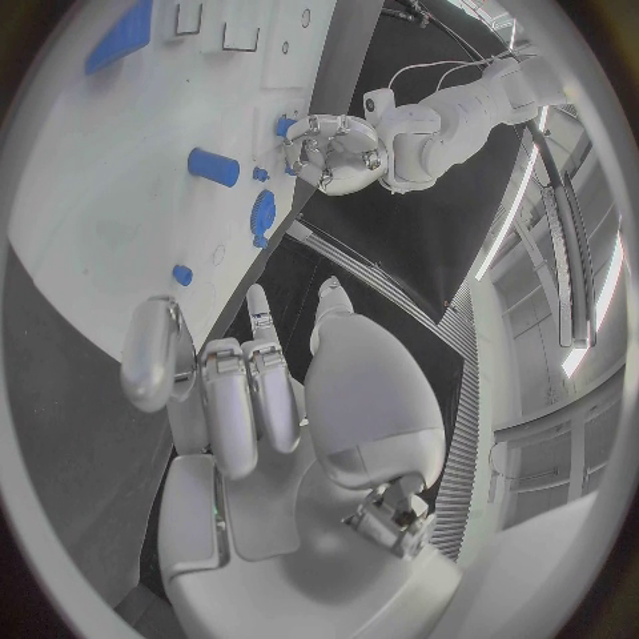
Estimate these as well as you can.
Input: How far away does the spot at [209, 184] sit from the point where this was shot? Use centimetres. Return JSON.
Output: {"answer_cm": 12.7}
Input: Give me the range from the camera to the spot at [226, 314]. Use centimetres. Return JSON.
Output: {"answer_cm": 30.1}
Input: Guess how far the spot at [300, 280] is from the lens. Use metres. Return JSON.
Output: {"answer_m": 0.885}
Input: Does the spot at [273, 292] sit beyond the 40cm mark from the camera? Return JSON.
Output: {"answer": true}
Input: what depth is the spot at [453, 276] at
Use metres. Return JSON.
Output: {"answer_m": 0.948}
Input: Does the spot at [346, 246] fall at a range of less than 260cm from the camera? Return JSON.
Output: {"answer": true}
